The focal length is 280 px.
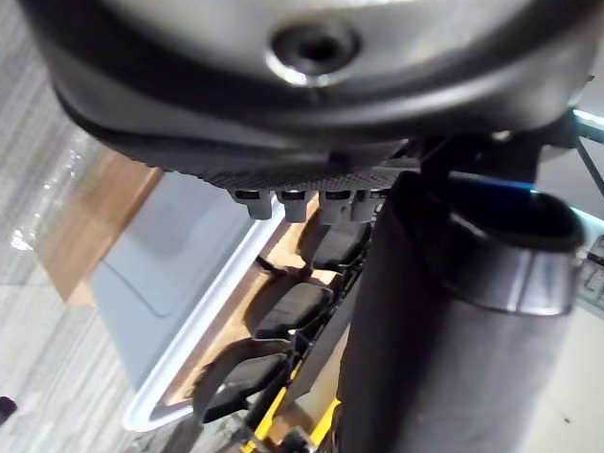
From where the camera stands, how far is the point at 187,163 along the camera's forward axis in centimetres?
6.3

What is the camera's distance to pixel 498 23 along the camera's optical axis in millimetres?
37

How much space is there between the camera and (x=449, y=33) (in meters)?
0.04

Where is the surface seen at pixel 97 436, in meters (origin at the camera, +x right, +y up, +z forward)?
(-0.941, -0.964, 1.290)

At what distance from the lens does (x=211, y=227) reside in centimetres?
47.8

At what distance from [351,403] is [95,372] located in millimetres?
1382

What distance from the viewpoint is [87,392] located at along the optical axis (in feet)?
3.61

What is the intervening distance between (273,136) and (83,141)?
81.6 cm

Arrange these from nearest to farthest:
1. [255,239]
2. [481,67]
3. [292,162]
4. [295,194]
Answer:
[481,67]
[292,162]
[295,194]
[255,239]

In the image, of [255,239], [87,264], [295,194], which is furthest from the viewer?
[87,264]

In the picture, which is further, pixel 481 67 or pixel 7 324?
pixel 7 324

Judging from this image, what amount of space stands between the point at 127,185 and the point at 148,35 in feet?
2.18

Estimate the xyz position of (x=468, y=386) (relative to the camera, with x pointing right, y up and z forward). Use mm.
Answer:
(26, -25, 42)

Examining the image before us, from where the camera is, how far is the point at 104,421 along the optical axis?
1.28m

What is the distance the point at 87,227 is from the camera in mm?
638

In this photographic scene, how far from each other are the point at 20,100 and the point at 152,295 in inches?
17.96

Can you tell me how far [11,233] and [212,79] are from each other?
0.89 metres

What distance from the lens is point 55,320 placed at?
0.85 m

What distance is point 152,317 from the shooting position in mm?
493

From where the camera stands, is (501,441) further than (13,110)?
No

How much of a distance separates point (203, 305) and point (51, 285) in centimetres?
63.6

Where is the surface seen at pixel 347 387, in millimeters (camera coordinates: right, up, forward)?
(10, -37, 63)

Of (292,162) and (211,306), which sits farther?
(211,306)
